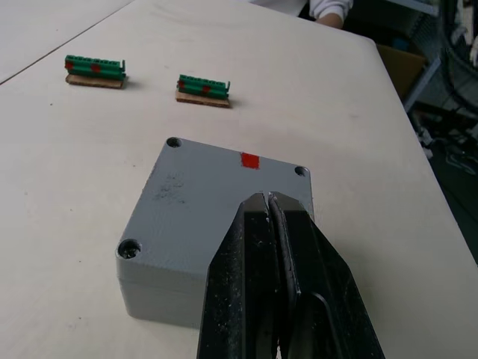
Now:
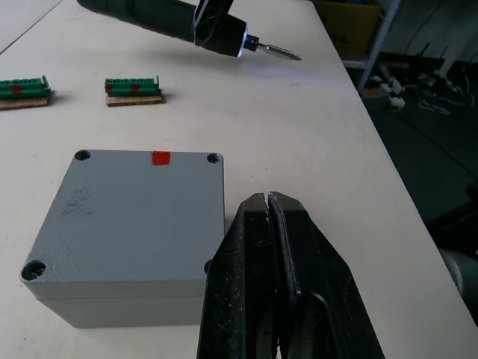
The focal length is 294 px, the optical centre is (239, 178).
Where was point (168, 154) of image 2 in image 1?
[257, 158]
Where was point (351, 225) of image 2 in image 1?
[409, 268]
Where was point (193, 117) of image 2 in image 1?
[257, 128]
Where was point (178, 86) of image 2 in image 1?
[244, 95]
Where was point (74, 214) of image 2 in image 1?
[168, 199]
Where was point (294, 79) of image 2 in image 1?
[355, 111]
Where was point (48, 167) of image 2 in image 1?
[116, 148]
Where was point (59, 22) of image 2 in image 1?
[136, 14]
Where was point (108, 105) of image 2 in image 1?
[177, 99]
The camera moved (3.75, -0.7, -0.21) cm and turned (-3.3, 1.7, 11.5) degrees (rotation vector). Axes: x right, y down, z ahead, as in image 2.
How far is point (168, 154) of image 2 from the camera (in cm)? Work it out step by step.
Match in image 1: (257, 158)
Lens distortion: small
Corrected for the turn = (257, 158) rotated by (3.3, -1.7, -11.5) degrees = (242, 139)
Parallax in x = 242 − 168 = 74 px
Pixels from centre = 242 − 239 = 3 px
Depth = (focal length × move right − pixels from centre × move ahead) / parallax = (294 × 3.75 − 3 × (-0.21)) / 74 = (1102.5 − (-0.63)) / 74 = 1103.13 / 74 = 14.9 cm
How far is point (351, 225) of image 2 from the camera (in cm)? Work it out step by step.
Match in image 1: (409, 268)
Lens distortion: small
Corrected for the turn = (409, 268) rotated by (3.3, -1.7, -11.5) degrees = (408, 215)
Parallax in x = 408 − 351 = 57 px
Pixels from centre = 408 − 239 = 169 px
Depth = (focal length × move right − pixels from centre × move ahead) / parallax = (294 × 3.75 − 169 × (-0.21)) / 57 = (1102.5 − (-35.49)) / 57 = 1137.99 / 57 = 20.0 cm
